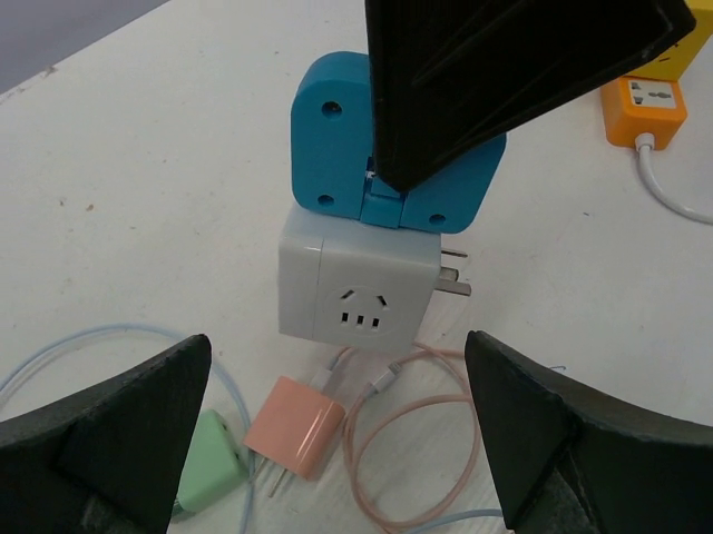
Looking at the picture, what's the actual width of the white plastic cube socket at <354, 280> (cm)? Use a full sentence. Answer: The breadth of the white plastic cube socket at <354, 280> is about 6 cm.
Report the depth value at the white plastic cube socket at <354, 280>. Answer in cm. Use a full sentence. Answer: Measured from the camera, the white plastic cube socket at <354, 280> is 16 cm away.
